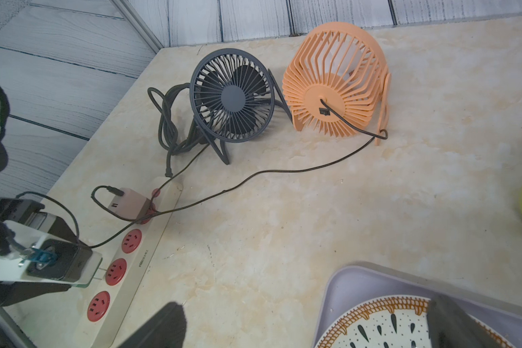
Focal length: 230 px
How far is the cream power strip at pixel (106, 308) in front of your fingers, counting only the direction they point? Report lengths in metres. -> 0.146 m in the pointing direction.
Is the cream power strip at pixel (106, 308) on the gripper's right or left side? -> For the cream power strip at pixel (106, 308), it's left.
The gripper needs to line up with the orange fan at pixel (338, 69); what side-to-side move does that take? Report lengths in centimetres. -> Roughly 5.2 cm to the right for the orange fan at pixel (338, 69).
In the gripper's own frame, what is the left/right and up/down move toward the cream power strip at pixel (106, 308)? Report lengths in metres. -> Aligning the claw with the cream power strip at pixel (106, 308) in the gripper's own frame takes 0.269 m to the left and 0.211 m down.
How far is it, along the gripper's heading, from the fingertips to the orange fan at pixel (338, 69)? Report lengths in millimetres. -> About 252 mm, forward only.
